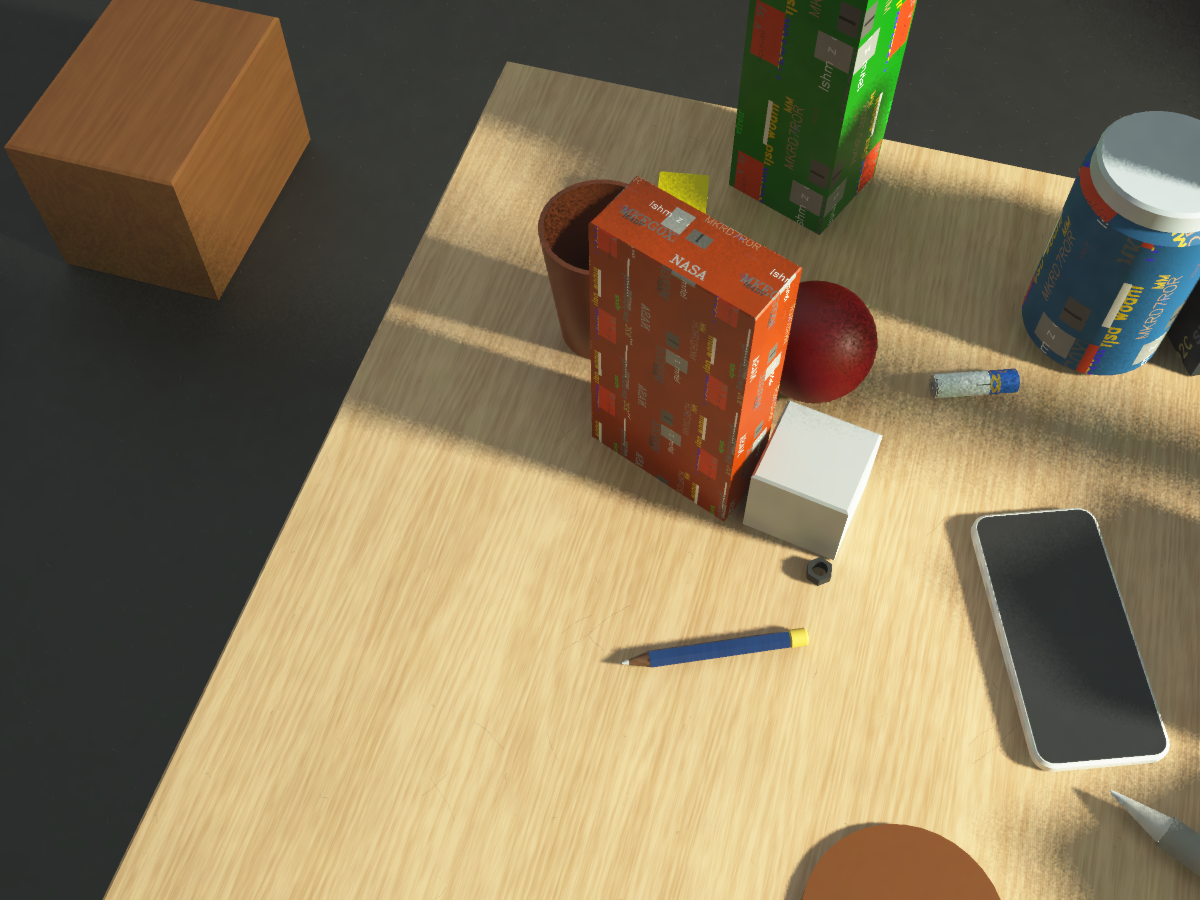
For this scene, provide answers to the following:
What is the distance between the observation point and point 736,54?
2243mm

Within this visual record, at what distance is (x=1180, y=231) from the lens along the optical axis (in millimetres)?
680

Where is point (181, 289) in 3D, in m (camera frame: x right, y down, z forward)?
(-0.624, -0.239, 1.968)

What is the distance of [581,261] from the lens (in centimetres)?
79.1

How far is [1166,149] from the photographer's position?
0.694 m

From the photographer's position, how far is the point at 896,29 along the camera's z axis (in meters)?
0.753

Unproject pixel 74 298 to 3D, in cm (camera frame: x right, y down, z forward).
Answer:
(-78.5, -22.6, 197.1)

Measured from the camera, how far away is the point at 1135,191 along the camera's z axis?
67.9cm

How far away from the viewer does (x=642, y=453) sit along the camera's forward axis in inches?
29.24

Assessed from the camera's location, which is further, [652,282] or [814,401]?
[814,401]

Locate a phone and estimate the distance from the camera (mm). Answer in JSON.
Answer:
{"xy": [1067, 641], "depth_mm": 692}

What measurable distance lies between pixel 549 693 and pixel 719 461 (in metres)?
0.150

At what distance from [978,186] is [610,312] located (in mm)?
343

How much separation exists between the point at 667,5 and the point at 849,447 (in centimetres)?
178.6

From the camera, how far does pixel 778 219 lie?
33.74 inches

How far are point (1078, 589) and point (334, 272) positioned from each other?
1.487 meters

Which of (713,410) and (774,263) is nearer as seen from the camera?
(774,263)

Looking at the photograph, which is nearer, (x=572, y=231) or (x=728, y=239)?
(x=728, y=239)

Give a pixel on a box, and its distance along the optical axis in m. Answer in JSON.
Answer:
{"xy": [685, 343], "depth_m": 0.632}
